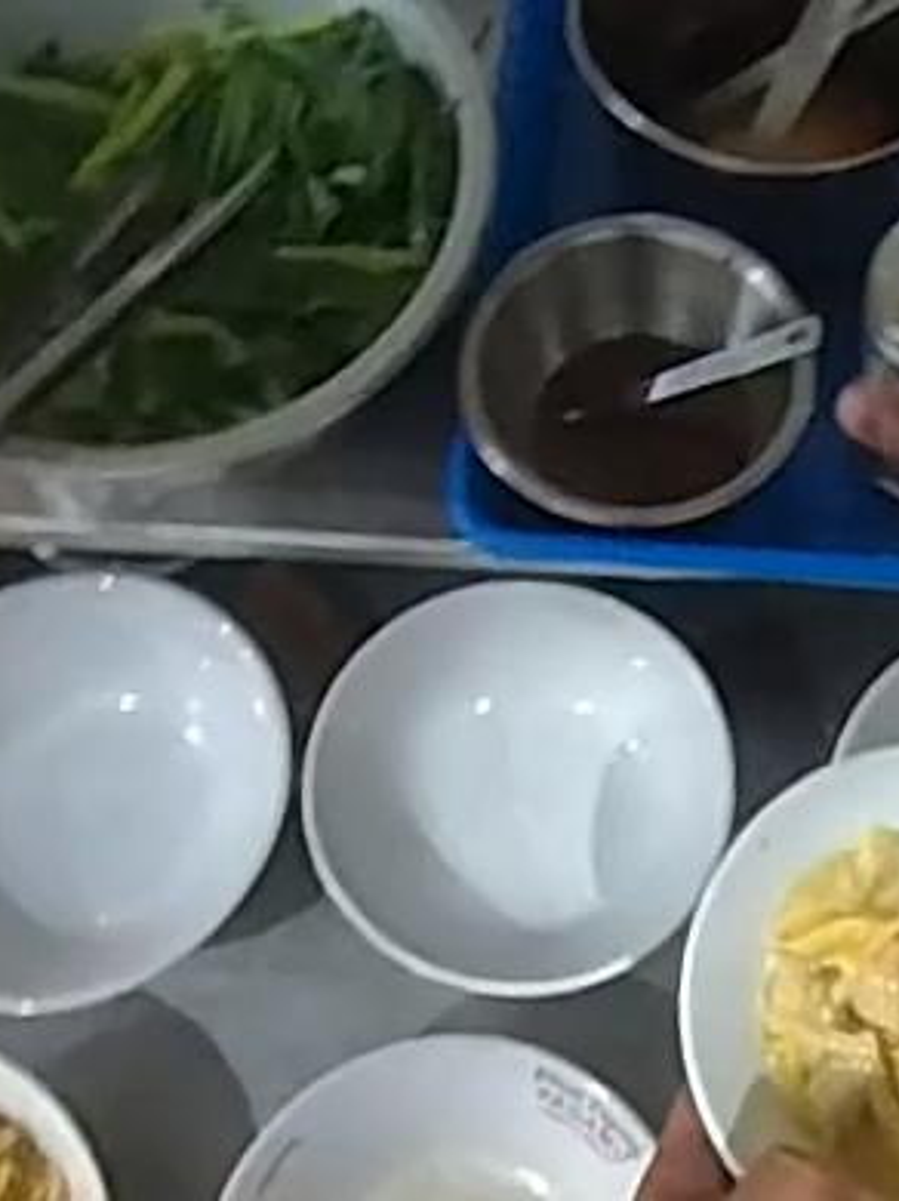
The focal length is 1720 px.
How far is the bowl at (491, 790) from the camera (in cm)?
64.5
